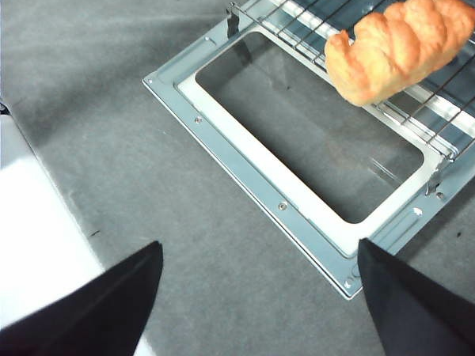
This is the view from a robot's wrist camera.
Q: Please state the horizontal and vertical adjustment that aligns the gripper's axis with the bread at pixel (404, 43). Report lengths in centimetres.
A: 9.7 centimetres to the right and 6.1 centimetres up
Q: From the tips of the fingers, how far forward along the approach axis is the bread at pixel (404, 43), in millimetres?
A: 152 millimetres
